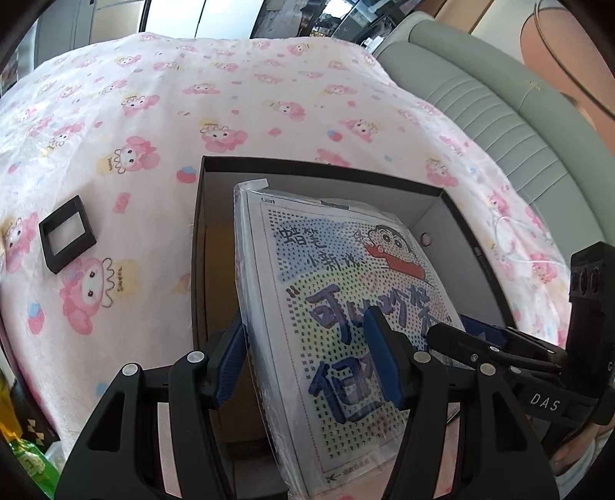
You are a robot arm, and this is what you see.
Relative to the camera, is the point at (377, 281) nearer than the point at (144, 153)?
A. No B. Yes
B
Of the two, the point at (397, 246) and the point at (353, 307), which one is farther back?
A. the point at (397, 246) B. the point at (353, 307)
A
Is the point at (429, 64) or the point at (136, 230) the nearer one?
A. the point at (429, 64) B. the point at (136, 230)
B
camera to the point at (382, 69) distance pls
A. 1349 millimetres B. 762 millimetres C. 2388 millimetres D. 4227 millimetres
B
